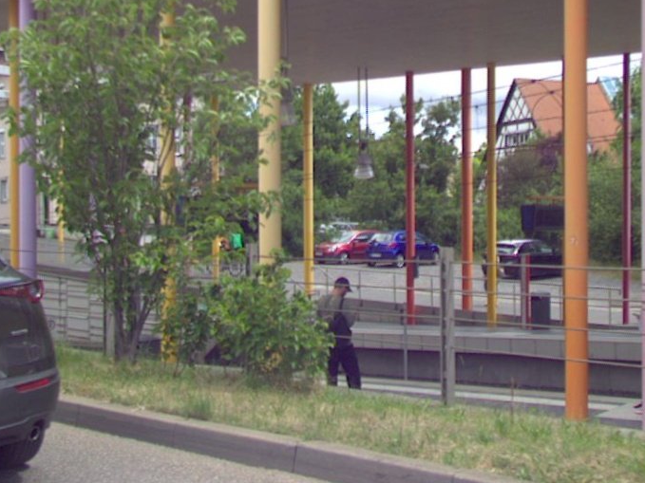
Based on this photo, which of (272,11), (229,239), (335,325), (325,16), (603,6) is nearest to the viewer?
(335,325)

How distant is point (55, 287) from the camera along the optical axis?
4272 mm

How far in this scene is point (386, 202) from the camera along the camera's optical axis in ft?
150

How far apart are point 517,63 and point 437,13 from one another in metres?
6.62

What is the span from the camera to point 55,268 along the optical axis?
434 centimetres

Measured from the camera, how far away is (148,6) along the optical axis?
777cm

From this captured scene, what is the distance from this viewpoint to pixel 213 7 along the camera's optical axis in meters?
8.35

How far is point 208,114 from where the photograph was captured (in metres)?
8.12

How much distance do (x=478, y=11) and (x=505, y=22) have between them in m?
1.13

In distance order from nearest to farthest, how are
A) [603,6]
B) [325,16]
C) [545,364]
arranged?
1. [603,6]
2. [325,16]
3. [545,364]

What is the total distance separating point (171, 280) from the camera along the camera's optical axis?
7.37 meters

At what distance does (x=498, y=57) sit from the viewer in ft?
75.9

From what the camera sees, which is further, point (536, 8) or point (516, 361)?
point (516, 361)

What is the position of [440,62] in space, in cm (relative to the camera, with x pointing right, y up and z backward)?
(299, 446, -2416)

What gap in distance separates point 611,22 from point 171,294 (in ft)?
41.8

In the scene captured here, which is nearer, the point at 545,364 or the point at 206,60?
the point at 206,60

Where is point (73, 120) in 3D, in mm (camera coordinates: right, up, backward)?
(-2168, 1030, -8210)

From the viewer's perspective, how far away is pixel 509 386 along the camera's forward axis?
21.2m

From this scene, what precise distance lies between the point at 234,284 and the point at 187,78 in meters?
2.36

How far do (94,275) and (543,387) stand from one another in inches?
673

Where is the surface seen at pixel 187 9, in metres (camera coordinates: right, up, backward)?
(-1.16, 1.95, -8.11)

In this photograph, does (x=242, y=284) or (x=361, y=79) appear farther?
(x=361, y=79)

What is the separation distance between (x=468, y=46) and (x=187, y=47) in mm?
14546
